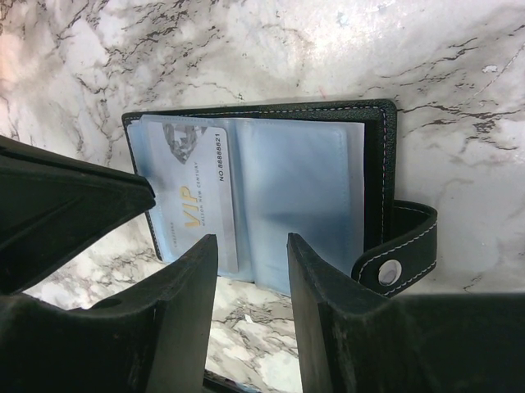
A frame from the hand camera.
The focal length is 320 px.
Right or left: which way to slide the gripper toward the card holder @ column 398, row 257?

right

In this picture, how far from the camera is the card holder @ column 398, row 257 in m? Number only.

0.107

